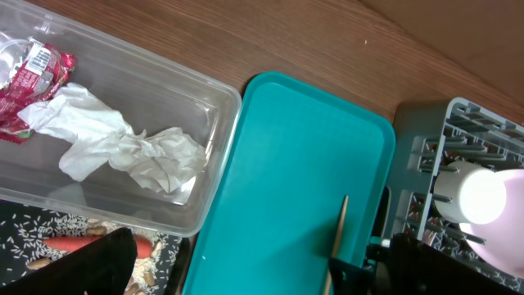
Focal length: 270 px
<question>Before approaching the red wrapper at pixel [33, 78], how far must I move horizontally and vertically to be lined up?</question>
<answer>25.6 cm left / 1.3 cm up.</answer>
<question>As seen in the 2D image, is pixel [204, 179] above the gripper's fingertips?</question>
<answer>Yes.</answer>
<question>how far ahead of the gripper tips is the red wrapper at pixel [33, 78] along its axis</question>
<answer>About 22.7 cm.</answer>
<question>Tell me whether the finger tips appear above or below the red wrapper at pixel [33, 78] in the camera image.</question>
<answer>Below.</answer>
